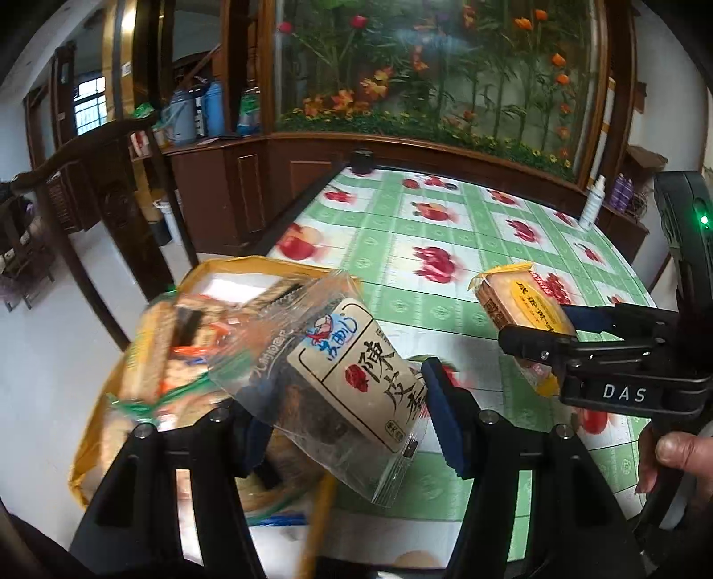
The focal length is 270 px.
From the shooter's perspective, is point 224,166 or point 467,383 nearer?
point 467,383

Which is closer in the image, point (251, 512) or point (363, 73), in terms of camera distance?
point (251, 512)

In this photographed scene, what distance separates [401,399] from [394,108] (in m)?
1.44

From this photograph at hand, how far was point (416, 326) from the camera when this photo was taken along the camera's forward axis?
289 mm

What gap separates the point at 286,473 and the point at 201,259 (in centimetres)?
179.2

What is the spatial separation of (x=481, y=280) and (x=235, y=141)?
4.803ft

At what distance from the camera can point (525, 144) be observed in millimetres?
1091

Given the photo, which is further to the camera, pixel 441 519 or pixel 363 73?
pixel 363 73

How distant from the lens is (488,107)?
1.03m

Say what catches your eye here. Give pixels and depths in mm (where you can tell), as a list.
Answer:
- clear packet (351, 378)
- yellow box (88, 445)
- biscuit pack (521, 307): 157 mm
- white bottle (593, 202)

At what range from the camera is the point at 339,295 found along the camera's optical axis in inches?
4.25

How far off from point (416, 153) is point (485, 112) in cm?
45.9

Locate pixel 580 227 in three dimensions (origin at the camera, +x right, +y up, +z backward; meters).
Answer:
(0.656, 0.191, -0.571)

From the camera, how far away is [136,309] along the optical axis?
4.109 ft

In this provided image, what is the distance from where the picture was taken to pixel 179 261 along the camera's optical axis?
1.56 meters

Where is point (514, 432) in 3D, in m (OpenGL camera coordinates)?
(0.049, -0.042, -0.065)

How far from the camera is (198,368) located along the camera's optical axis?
162mm

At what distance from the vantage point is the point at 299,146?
1.26 m
